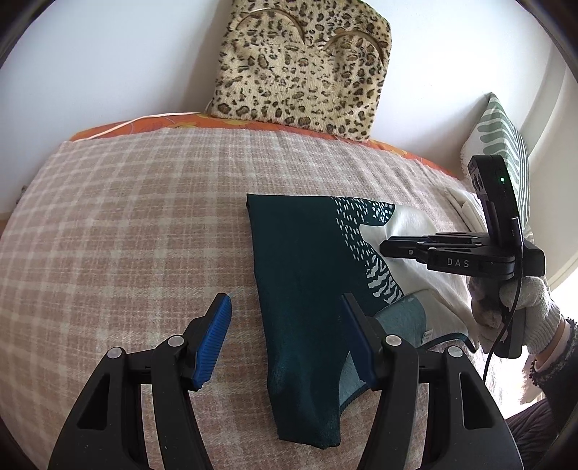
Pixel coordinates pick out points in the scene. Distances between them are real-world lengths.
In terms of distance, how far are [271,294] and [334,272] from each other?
6.7 centimetres

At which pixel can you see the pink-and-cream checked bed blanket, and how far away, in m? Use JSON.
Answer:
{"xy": [126, 235], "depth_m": 0.185}

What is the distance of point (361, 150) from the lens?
0.429m

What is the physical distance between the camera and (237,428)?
0.366ft

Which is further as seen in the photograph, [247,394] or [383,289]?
[383,289]

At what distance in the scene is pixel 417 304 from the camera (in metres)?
0.181

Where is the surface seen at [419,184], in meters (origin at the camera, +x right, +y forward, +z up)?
(0.295, 0.413, 0.121)

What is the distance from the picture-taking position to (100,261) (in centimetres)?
16.0

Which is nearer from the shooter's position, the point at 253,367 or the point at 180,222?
the point at 253,367

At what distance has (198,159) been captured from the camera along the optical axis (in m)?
0.282

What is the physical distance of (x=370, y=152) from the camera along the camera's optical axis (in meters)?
0.437

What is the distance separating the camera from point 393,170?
413 millimetres

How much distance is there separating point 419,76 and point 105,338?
0.847 m

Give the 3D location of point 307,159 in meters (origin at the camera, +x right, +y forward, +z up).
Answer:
(0.037, 0.343, 0.129)

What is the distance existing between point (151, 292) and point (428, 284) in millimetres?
277

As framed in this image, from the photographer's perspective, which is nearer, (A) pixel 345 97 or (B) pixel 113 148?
(B) pixel 113 148

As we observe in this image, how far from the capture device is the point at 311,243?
0.218m

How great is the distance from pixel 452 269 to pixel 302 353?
5.33 inches
